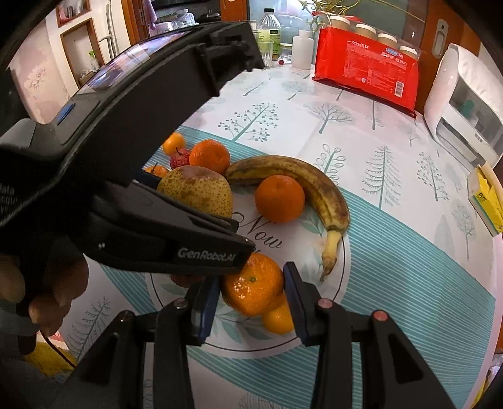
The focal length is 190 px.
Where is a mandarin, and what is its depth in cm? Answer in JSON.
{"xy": [280, 198], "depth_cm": 16.2}
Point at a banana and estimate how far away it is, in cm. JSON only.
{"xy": [323, 195], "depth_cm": 17.0}
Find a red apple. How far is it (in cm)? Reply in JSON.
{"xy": [179, 159], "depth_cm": 19.9}
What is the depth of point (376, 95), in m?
0.33
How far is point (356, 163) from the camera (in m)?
0.23
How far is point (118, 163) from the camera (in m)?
0.04
